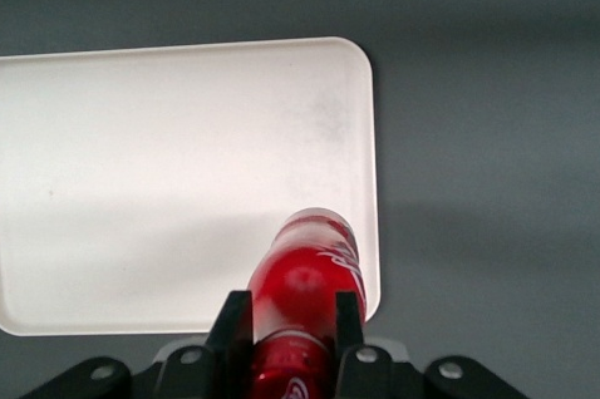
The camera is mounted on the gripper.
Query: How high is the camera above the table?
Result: 17.4 inches.
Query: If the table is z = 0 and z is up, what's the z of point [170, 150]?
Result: 0.0 inches.
